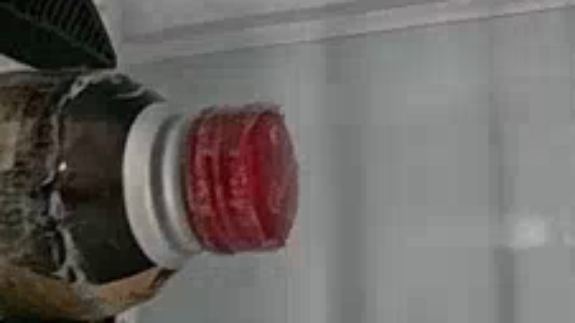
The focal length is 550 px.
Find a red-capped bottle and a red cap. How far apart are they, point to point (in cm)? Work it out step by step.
Red-capped bottle: pixel (41, 189), depth ≈ 13.4 cm
Red cap: pixel (240, 171), depth ≈ 12.6 cm
Offset across the image ≈ 5.0 cm
Depth offset = 13.4 - 12.6 = 0.8 cm
Straight-line distance = √(offset across the image² + depth offset²) = √(5.0² + 0.8²) = 5.1 cm
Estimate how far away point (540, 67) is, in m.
0.275
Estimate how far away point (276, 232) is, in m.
0.135
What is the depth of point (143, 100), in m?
0.148
